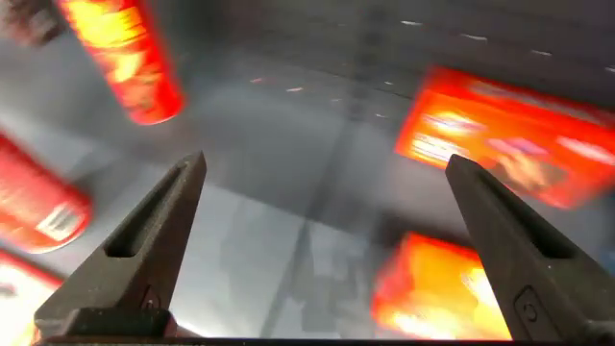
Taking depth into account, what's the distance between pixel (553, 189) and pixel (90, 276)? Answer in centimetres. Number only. 43.6
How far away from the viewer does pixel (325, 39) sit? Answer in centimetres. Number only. 38.9
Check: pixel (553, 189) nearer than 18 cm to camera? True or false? false
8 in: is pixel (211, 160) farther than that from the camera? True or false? true
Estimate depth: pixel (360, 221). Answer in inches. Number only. 13.8
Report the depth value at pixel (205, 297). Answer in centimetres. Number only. 29.6
